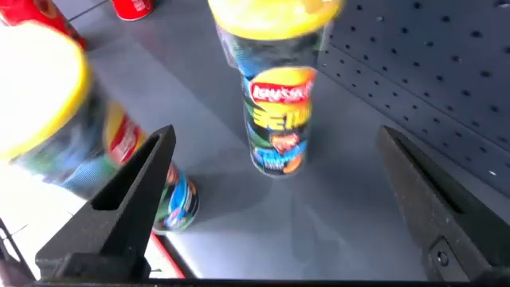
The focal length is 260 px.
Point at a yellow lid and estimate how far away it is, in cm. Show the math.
Location: (268, 20)
Edges: (216, 20), (329, 20)
Apparent size = 329 - 216 = 113 px
True size ≈ 5.5 cm
Distance = focal length * true size / apparent size = 260 * 5.5 / 113 = 12.7 cm
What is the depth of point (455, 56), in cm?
23.4
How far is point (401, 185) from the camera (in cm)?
10.3
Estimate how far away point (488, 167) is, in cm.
27.0
